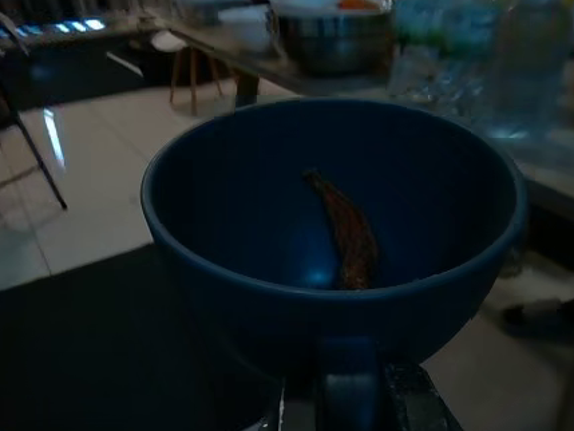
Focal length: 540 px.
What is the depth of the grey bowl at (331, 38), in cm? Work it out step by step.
Actual size ~ 6.7 cm
Edge pixels: (331, 16), (332, 74)
Apparent size = sqrt((332 - 331)**2 + (74 - 16)**2) = 58 px
Distance = focal length * actual size / apparent size = 540 * 6.7 / 58 = 62.4 cm
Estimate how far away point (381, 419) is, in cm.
9.0
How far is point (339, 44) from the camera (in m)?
0.666
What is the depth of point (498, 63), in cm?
44.1
